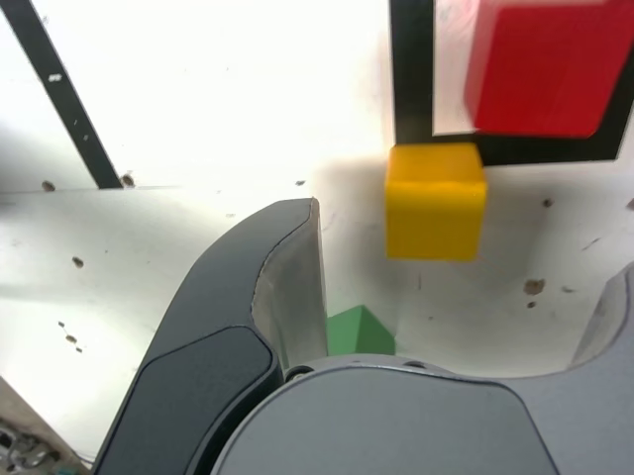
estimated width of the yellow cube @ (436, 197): 0.039 m
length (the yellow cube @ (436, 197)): 0.056 m
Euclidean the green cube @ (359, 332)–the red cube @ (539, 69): 0.170 m
